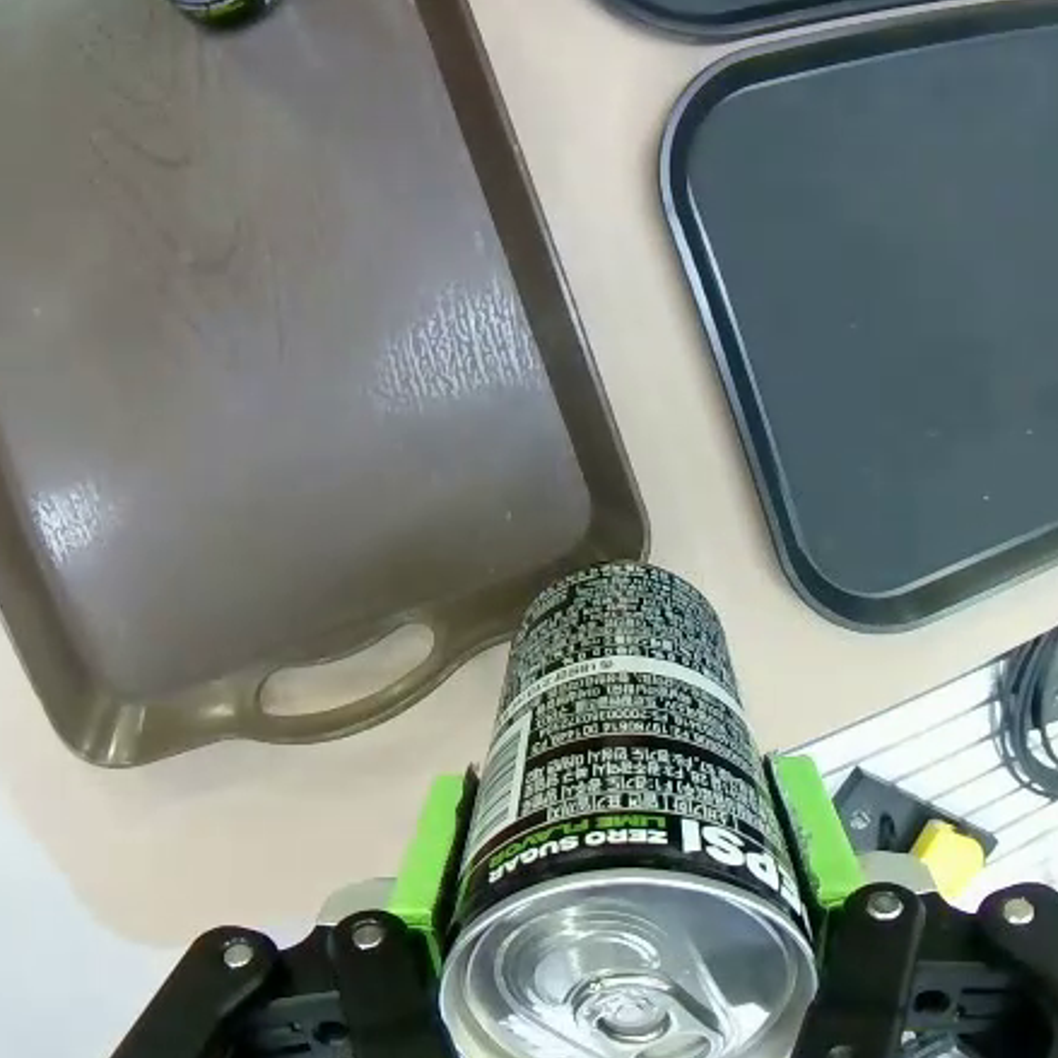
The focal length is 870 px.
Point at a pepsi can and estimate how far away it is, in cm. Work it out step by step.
Pixel: (615, 750)
Opposite edges: (466, 830), (784, 830)
Apparent span = 784 - 466 = 318 px
Physical span ≈ 4.4 cm
Depth = focal length × physical span / apparent span = 870 × 4.4 / 318 = 12.0 cm
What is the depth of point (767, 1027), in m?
0.10
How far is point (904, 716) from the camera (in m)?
0.59
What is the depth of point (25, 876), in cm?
38.2
